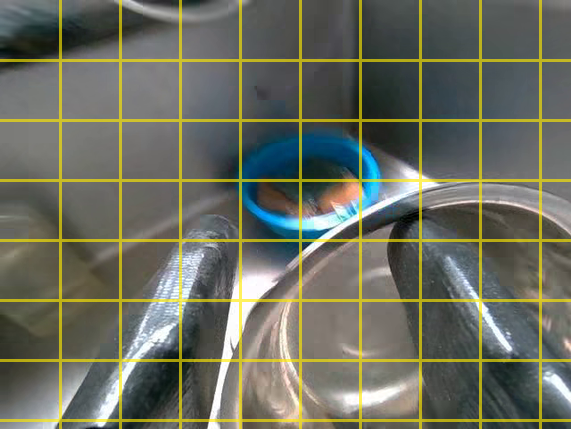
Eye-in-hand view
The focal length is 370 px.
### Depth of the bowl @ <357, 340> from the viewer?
0.137m

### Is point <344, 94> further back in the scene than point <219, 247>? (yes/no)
Yes

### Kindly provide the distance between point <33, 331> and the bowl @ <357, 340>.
0.360m

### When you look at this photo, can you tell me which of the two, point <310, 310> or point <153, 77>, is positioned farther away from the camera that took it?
Point <153, 77>

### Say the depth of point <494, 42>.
0.304m

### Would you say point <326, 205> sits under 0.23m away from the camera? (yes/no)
No

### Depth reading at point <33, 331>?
0.349m

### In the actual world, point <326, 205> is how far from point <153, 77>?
0.225m

